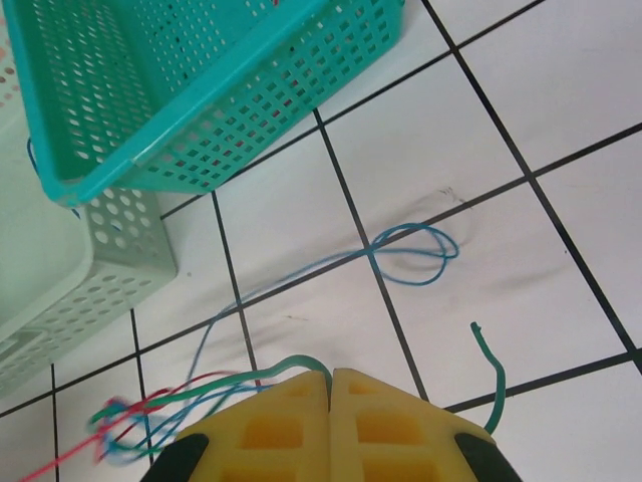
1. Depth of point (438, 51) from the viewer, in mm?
258 millimetres
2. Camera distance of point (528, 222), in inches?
8.4 inches
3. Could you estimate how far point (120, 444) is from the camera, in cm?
29.2 centimetres
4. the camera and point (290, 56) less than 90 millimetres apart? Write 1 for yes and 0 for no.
0
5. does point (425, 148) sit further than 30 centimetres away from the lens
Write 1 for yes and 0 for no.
0
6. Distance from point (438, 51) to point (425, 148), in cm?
6.8 centimetres
